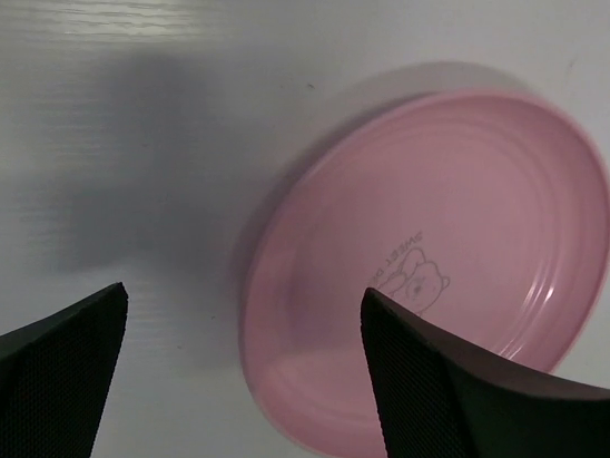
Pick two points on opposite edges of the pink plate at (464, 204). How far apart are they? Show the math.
True size ≈ 19.5 cm
Edges: (244, 364), (602, 168)
Apparent size = √((602 − 244)² + (364 − 168)²) = 408 px
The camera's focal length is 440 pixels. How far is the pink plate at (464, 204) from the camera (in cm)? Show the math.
Distance = focal length × true size / apparent size = 440 × 19.5 / 408 = 21.0 cm
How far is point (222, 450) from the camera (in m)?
0.242
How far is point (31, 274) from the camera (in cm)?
17.8
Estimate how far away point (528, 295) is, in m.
0.237
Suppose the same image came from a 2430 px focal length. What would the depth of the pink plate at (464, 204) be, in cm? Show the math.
Distance = focal length × true size / apparent size = 2430 × 19.5 / 408 = 116.1 cm
